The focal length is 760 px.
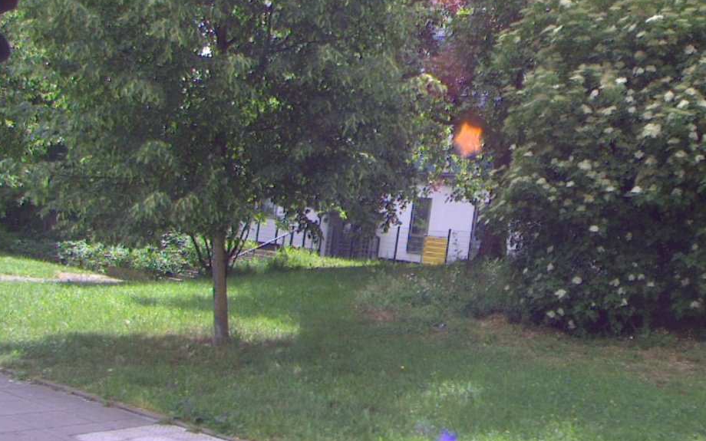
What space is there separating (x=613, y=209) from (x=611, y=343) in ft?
6.25

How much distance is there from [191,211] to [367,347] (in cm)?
352

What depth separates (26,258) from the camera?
3024 centimetres

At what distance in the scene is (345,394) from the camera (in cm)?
756

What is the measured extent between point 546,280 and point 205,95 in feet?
19.3

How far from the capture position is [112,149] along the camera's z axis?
839 cm

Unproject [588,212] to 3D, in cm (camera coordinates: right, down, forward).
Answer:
(340, -13, 1070)

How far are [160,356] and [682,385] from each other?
20.4ft

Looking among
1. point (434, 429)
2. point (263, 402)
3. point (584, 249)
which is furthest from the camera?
point (584, 249)

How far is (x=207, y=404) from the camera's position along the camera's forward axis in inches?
265

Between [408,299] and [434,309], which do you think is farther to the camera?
[408,299]

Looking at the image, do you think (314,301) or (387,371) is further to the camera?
(314,301)

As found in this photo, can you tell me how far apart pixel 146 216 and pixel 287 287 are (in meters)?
10.0

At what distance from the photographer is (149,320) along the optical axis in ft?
38.2

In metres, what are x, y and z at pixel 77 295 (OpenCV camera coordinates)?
(-5.25, 1.43, 15.07)

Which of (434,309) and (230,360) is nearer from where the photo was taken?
(230,360)

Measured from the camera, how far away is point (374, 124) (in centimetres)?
860

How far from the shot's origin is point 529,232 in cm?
1210

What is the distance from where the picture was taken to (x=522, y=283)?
1266 centimetres

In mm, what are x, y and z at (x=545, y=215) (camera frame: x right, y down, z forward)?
(2927, -84, 11372)

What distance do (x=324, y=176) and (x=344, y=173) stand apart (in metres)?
0.22

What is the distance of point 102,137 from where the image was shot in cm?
858

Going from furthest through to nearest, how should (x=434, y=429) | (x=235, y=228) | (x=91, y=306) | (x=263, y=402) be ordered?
(x=91, y=306)
(x=235, y=228)
(x=263, y=402)
(x=434, y=429)
